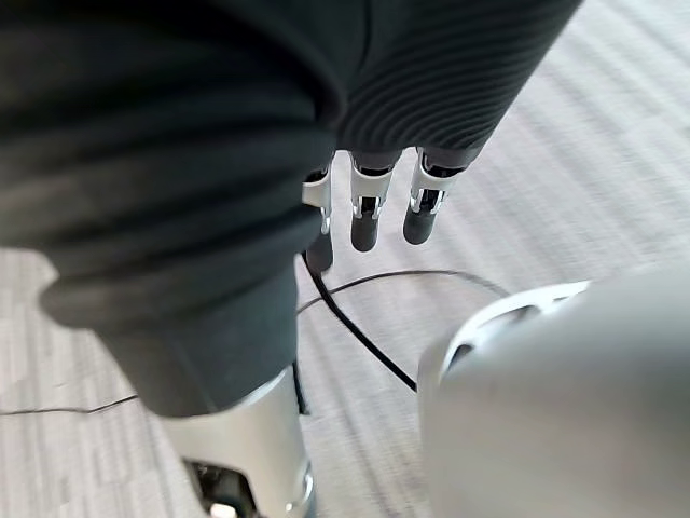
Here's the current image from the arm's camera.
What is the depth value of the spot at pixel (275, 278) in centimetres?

6.3 centimetres

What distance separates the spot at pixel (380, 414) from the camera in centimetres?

53.2 centimetres

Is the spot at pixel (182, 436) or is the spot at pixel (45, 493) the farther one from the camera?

the spot at pixel (45, 493)

